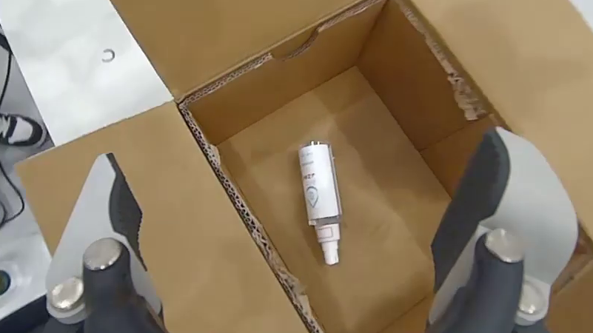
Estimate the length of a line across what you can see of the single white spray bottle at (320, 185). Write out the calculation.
True size ~ 13.6 cm
Opposite edges: (314, 140), (331, 265)
Size in pixels = sqrt((331 - 314)**2 + (265 - 140)**2) = 126 px
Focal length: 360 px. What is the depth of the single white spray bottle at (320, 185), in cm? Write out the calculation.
Depth = focal length * true size / size in pixels = 360 * 13.6 / 126 = 38.9 cm
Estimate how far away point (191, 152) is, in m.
0.283
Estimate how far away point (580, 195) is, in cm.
29.8
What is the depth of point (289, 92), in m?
0.434
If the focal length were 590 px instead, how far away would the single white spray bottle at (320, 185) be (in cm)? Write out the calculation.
Depth = focal length * true size / size in pixels = 590 * 13.6 / 126 = 63.7 cm
